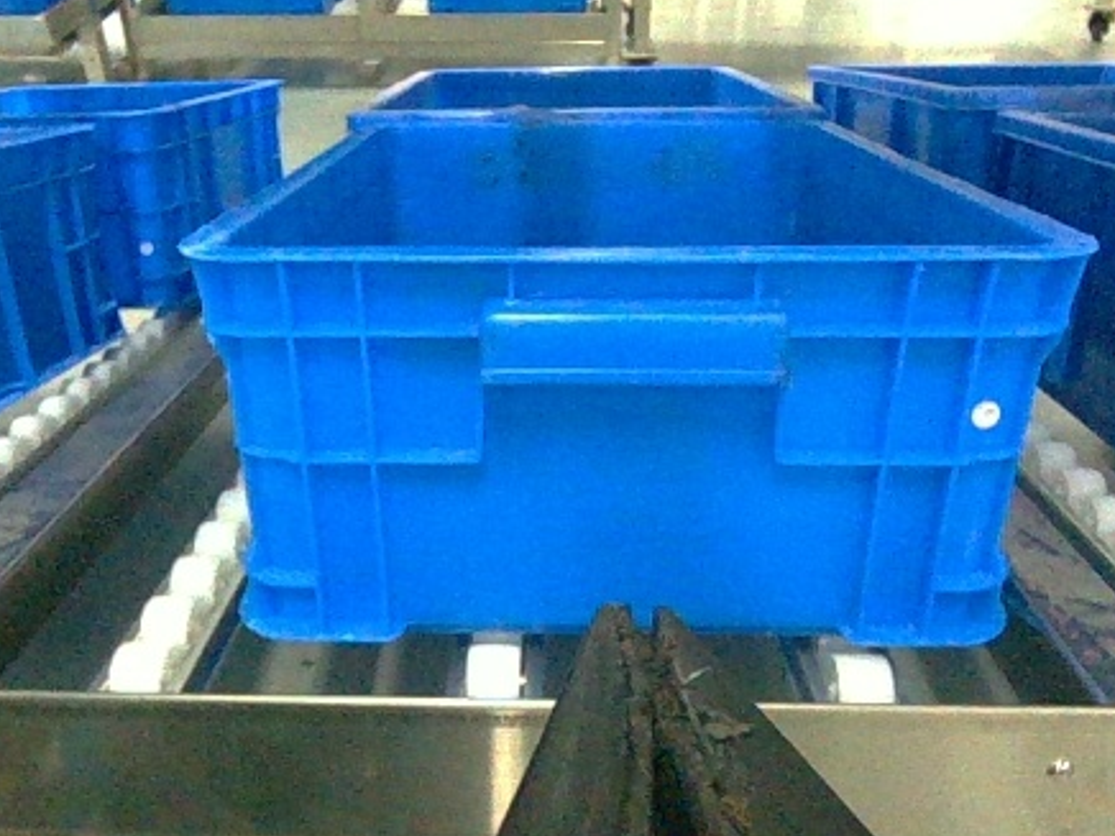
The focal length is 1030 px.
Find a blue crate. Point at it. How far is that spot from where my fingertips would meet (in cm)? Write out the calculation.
Where the fingertips would meet: pixel (610, 702), depth: about 10.1 cm
Blue crate: pixel (558, 366), depth: about 34.8 cm
Forward = object depth - fingertip depth = 34.8 - 10.1 = 24.7 cm
Right of the fingertips: about 0.4 cm
Down from the fingertips: about -5.8 cm
Total distance = sqrt(forward^2 + right^2 + down^2) = sqrt(24.7^2 + 0.4^2 + (-5.8)^2) = 25.4 cm
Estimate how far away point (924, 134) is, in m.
0.812
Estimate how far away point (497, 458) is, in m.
0.381
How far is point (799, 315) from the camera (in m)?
0.351
